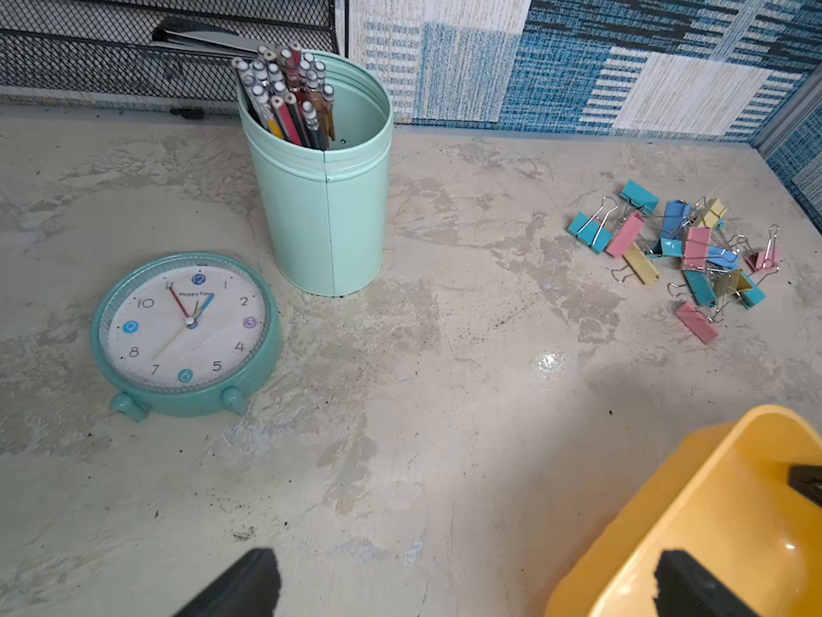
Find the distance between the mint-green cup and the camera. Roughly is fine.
roughly 11 inches

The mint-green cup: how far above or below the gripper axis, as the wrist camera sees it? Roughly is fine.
2 inches up

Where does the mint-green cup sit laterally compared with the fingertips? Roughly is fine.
4 inches left

